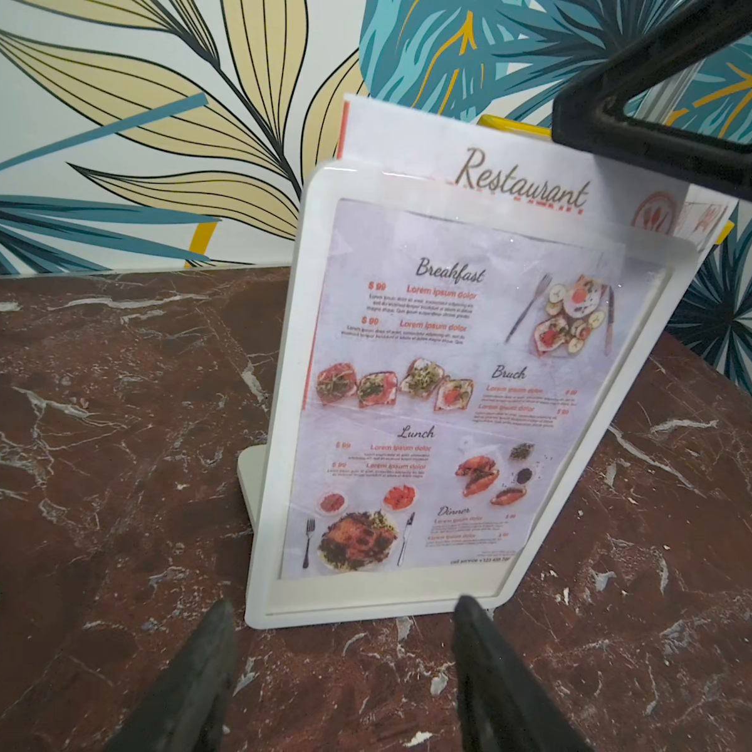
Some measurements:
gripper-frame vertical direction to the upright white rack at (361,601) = Down.
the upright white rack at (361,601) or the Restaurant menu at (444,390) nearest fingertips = The Restaurant menu.
